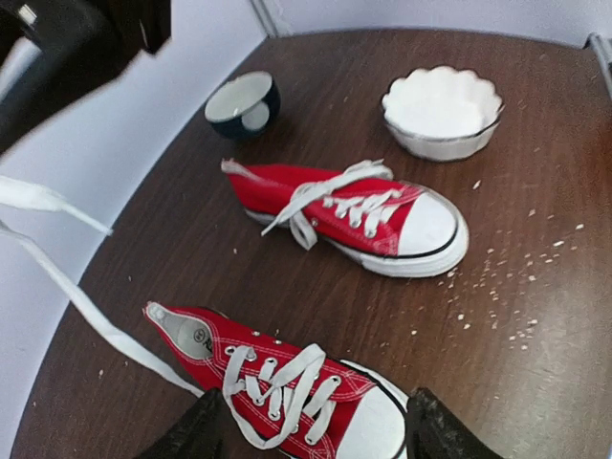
Compute the offset of the dark cup from the fingertips (where they meet when closed) in the camera frame, x right, y up, z forward, in inches.
(-3.9, 9.2, 12.5)
In inches, what are the coordinates of the shoe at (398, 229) in a camera-aligned frame (x right, y up, z forward) whose origin is the gripper's fingertip point?
(2.6, 2.4, 6.4)
